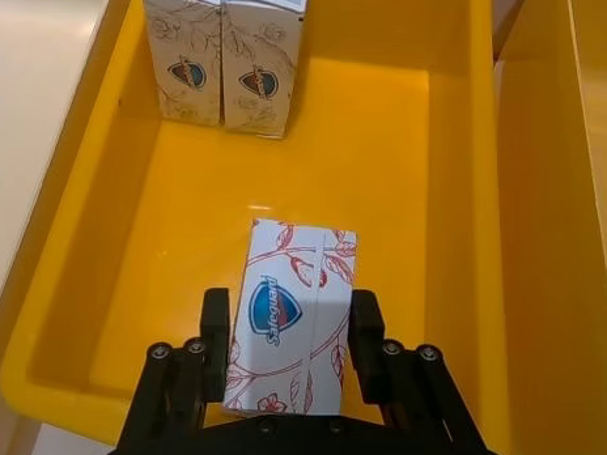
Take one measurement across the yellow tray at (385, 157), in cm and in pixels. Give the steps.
Real size ≈ 17.8 cm
Edge pixels: (64, 192), (496, 202)
Size in pixels = √((496 - 64)² + (202 - 192)²) = 432 px
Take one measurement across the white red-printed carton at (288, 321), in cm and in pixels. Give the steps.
Real size ≈ 3.5 cm
Edge pixels: (236, 314), (345, 329)
Size in pixels = √((345 - 236)² + (329 - 314)²) = 110 px
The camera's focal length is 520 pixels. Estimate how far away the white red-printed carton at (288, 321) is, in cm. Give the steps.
Distance = focal length · real size / size in pixels = 520 · 3.5 / 110 = 16.5 cm
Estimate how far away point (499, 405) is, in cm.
17.8
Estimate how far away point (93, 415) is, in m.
0.177
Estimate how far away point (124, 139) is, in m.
0.249
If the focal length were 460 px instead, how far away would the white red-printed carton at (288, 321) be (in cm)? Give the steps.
Distance = focal length · real size / size in pixels = 460 · 3.5 / 110 = 14.6 cm
